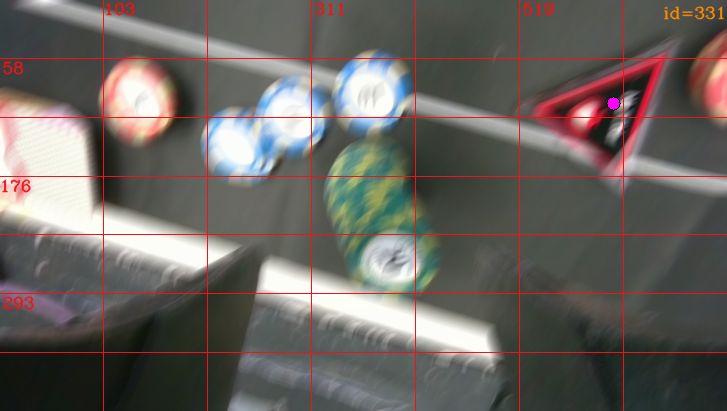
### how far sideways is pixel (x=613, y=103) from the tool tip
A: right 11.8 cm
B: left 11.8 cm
A: right 11.8 cm

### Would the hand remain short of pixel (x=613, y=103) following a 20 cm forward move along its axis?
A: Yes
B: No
B: No

